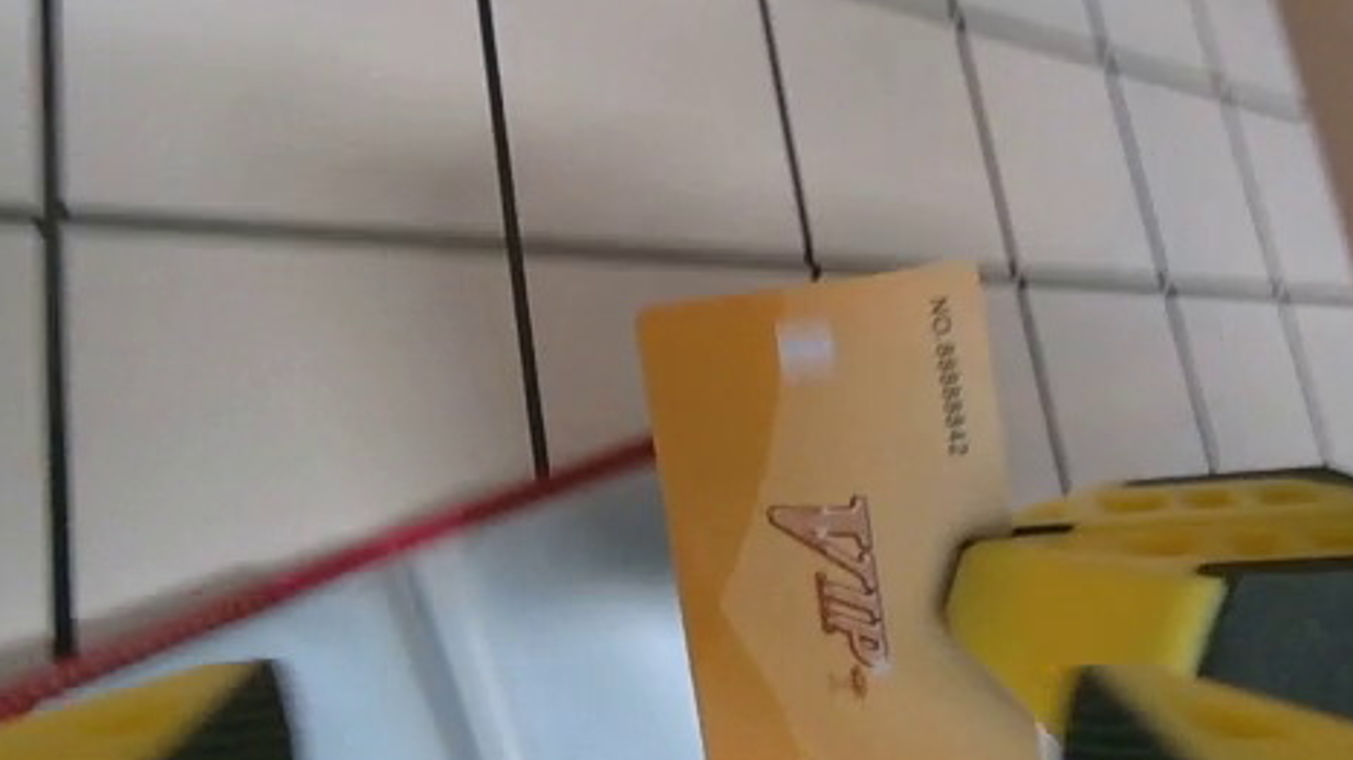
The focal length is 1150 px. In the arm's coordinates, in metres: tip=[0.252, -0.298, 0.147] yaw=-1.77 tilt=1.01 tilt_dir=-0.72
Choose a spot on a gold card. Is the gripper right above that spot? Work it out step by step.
Gold card: at (839, 527)
Going straight down, the gripper lands at: (167, 722)
Error right in the picture: about 0.071 m
Error up in the picture: about 0.029 m
Picture right, in the arm's axes = (cos(yaw), sin(yaw)) = (cos(-1.77), sin(-1.77)) = (-0.198, -0.980)
Picture up, in the arm's axes = (-sin(yaw), cos(yaw)) = (0.980, -0.198)
Move = error right * picture right + error up * picture up = 0.071 * (-0.198, -0.980) + 0.029 * (0.980, -0.198) = (0.014, -0.075) m
Target = tip + move = (0.252, -0.298) + (0.014, -0.075) = (0.266, -0.373) m
Length of the move = sqrt(0.014^2 + (-0.075)^2) = 0.076 m
Lined up (within 0.02 m)? 0.076 >= 0.02, so no
